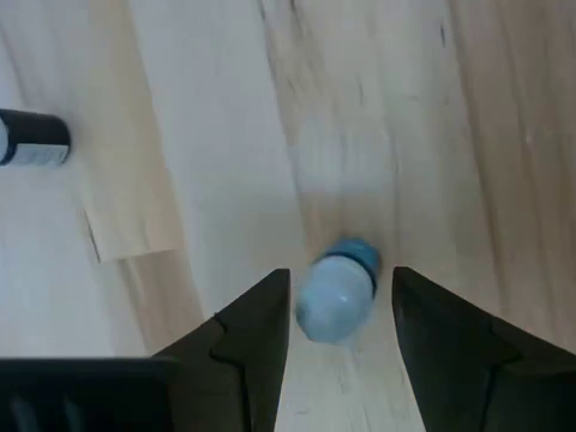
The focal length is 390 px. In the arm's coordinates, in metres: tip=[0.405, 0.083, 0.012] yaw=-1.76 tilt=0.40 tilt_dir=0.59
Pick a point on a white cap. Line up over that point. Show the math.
White cap: at (335, 294)
Going straight down, the gripper lands at: (345, 287)
Offset right in the image ≈ 0.001 m
Offset up in the image ≈ 0.002 m
Image right, in the arm's axes = (cos(yaw), sin(yaw)) = (cos(-1.76), sin(-1.76)) = (-0.188, -0.982)
Image up, in the arm's axes = (-sin(yaw), cos(yaw)) = (0.982, -0.188)
Move = offset right · image right + offset up · image up = 0.001 · (-0.188, -0.982) + 0.002 · (0.982, -0.188) = (0.002, -0.001) m
New position = tip + move = (0.405, 0.083) + (0.002, -0.001) = (0.407, 0.082) m
Distance to move = √(0.002² + (-0.001)²) = 0.002 m
Lined up before moving (within 0.02 m)? 0.002 < 0.02, so yes
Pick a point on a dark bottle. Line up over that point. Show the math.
Dark bottle: at (0, 136)
Going straight down, the gripper lands at: (345, 287)
Offset right in the image ≈ -0.104 m
Offset up in the image ≈ 0.044 m
Image right, in the arm's axes = (cos(yaw), sin(yaw)) = (cos(-1.76), sin(-1.76)) = (-0.188, -0.982)
Image up, in the arm's axes = (-sin(yaw), cos(yaw)) = (0.982, -0.188)
Move = offset right · image right + offset up · image up = -0.104 · (-0.188, -0.982) + 0.044 · (0.982, -0.188) = (0.063, 0.094) m
New position = tip + move = (0.405, 0.083) + (0.063, 0.094) = (0.468, 0.177) m
Distance to move = √(0.063² + 0.094²) = 0.113 m
Lined up before moving (within 0.02 m)? 0.113 ≥ 0.02, so no
